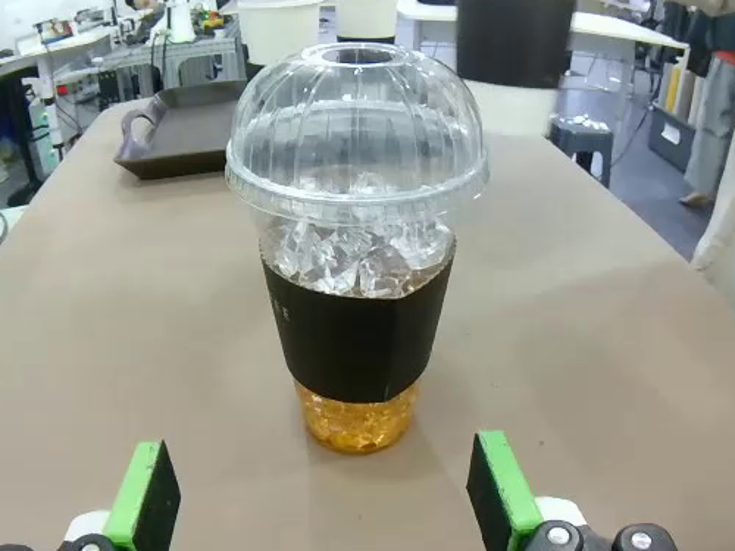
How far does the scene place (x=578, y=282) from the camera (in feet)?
1.185

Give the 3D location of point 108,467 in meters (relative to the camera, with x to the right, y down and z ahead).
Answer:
(-0.131, 0.096, 0.234)

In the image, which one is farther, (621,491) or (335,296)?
(621,491)

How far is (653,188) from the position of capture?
102.01 inches

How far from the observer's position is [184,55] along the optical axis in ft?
6.666

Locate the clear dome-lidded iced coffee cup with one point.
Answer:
[357,249]

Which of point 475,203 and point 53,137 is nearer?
point 475,203

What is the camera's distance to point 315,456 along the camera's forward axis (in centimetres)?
24.7

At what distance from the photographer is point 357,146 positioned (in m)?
0.156

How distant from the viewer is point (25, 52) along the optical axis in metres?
1.783

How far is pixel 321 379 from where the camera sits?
0.212 meters

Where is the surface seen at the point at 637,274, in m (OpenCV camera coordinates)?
(0.204, -0.002, 0.369)

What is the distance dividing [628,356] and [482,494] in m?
0.232

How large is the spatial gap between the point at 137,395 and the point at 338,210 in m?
0.192

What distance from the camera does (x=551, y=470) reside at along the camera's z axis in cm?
23.4

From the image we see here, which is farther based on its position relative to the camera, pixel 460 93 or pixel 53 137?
pixel 53 137

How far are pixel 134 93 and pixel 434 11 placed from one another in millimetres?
1413
